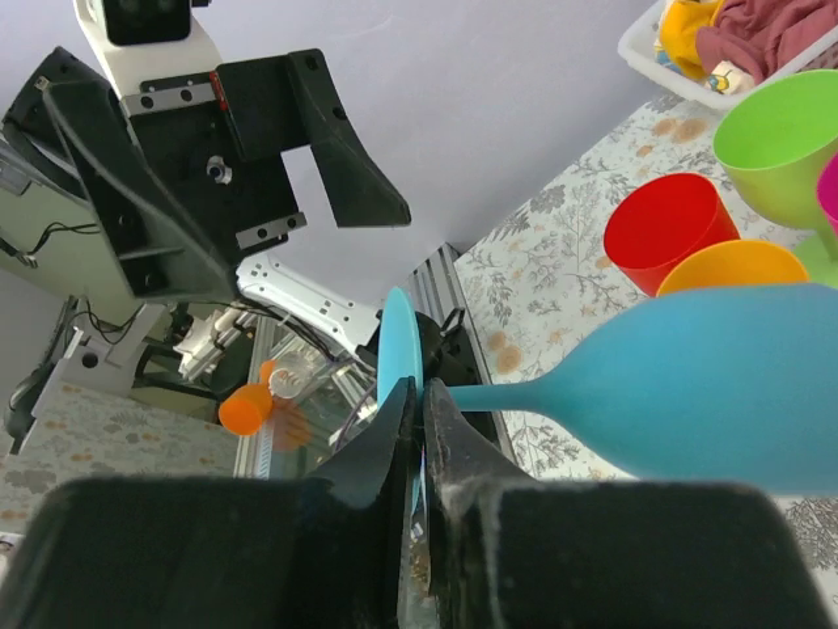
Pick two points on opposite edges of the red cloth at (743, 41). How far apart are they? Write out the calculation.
Physical size ≈ 10.0 cm
Edge pixels: (697, 41), (812, 41)
Apparent size = 812 - 697 = 115 px
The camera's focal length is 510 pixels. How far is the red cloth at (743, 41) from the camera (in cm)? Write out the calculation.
Distance from the camera = focal length * physical size / apparent size = 510 * 10.0 / 115 = 44.3 cm
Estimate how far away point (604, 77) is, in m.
0.73
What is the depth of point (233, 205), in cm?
28.2
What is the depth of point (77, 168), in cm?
22.3
